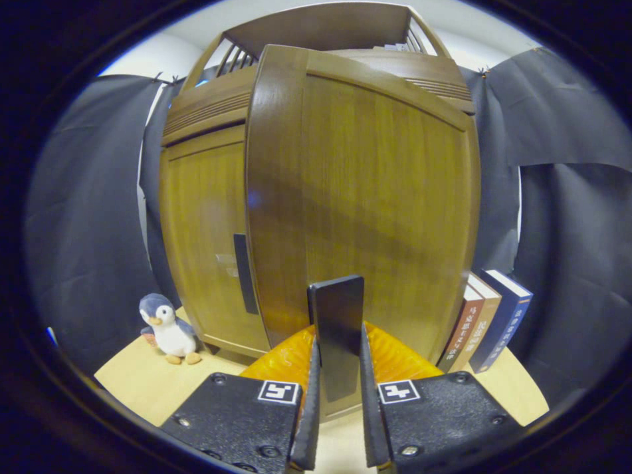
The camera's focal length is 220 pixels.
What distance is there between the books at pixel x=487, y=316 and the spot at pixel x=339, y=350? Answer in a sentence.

I'd say 13.6 inches.

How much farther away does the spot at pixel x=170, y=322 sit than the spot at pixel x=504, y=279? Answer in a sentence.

That's about 4.3 inches.

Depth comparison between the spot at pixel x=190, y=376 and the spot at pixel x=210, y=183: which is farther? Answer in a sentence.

It would be the spot at pixel x=190, y=376.

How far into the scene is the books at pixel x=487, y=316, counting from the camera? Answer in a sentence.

The camera is 10.7 inches from the books at pixel x=487, y=316.

